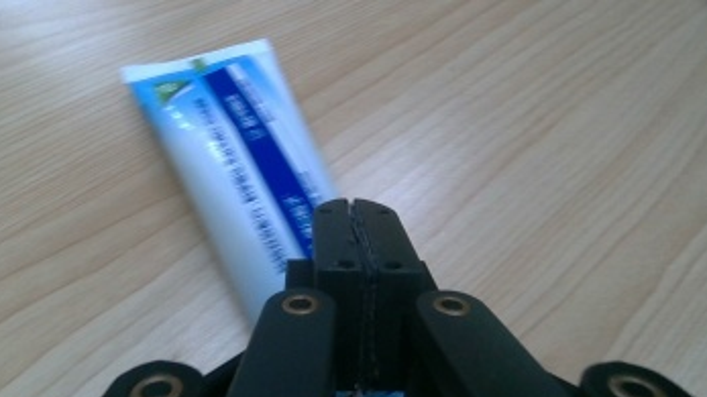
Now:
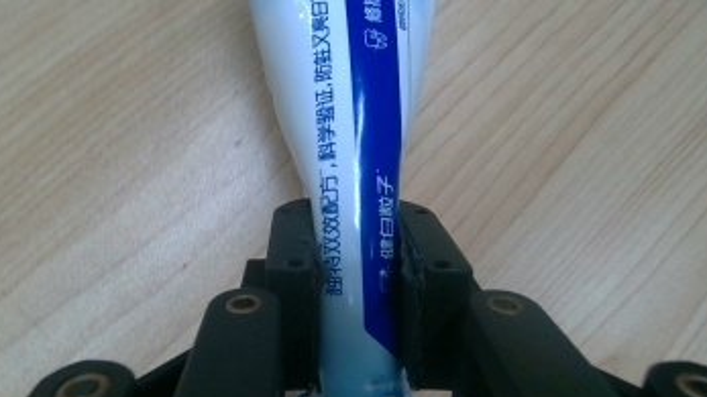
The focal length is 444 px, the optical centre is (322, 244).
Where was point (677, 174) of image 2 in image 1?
[584, 211]
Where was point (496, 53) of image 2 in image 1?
[414, 115]
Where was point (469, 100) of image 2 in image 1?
[390, 145]
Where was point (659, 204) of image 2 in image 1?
[570, 235]
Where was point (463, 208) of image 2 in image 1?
hidden
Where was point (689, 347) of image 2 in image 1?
hidden
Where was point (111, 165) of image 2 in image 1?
[86, 172]
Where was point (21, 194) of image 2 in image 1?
[9, 187]
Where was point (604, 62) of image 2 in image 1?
[508, 125]
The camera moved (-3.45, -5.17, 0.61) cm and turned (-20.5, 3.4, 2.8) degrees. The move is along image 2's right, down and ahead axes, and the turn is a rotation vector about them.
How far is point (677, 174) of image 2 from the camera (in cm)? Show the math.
Match in image 1: (584, 211)
Lens distortion: small
Without the rotation = (584, 211) rotated by (20.5, -3.4, -2.8) degrees = (568, 30)
Disparity in y = 30 − 174 = -144 px
Pixels from centre = 30 − 244 = -214 px
Depth = (focal length × move down − pixels from centre × move ahead) ÷ disparity = (444 × (-5.17) − (-214) × 0.61) ÷ (-144) = (-2295.48 − (-130.54)) ÷ (-144) = -2164.94 ÷ (-144) = 15.0 cm
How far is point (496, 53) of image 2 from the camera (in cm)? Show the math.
Match in image 1: (414, 115)
Lens distortion: small
Without the rotation = (414, 115) rotated by (20.5, -3.4, -2.8) degrees = (390, -89)
Disparity in y = -89 − 53 = -142 px
Pixels from centre = -89 − 244 = -333 px
Depth = (focal length × move down − pixels from centre × move ahead) ÷ disparity = (444 × (-5.17) − (-333) × 0.61) ÷ (-142) = (-2295.48 − (-203.13)) ÷ (-142) = -2092.35 ÷ (-142) = 14.7 cm
